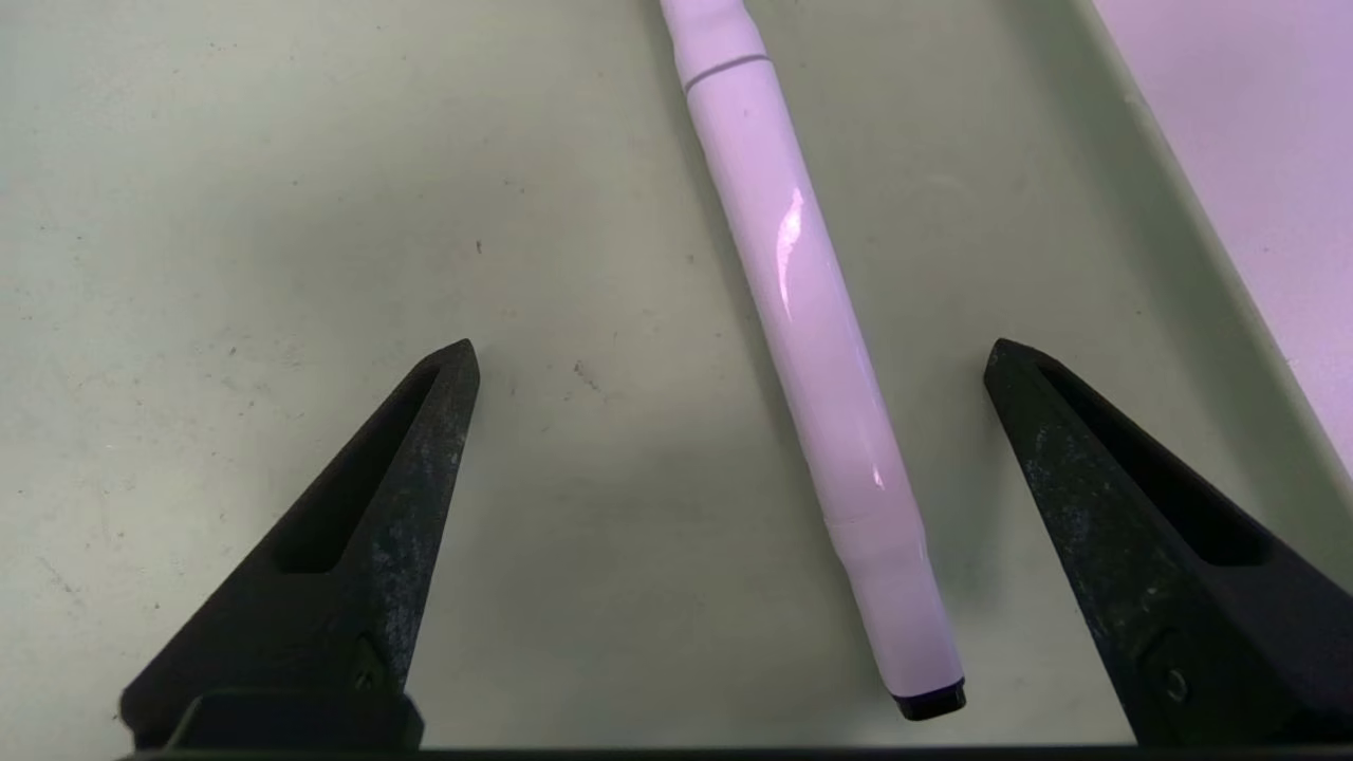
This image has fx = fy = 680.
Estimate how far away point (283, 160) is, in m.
0.133
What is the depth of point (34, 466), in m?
0.134
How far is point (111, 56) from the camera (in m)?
0.134
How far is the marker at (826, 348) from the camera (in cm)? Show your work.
Physical size ≈ 1.5 cm
Opposite edges: (775, 366), (862, 337)
Size in the image = √((862 − 775)² + (366 − 337)²) = 92 px
Distance from the camera = focal length × physical size / size in the image = 680 × 1.5 / 92 = 11.1 cm
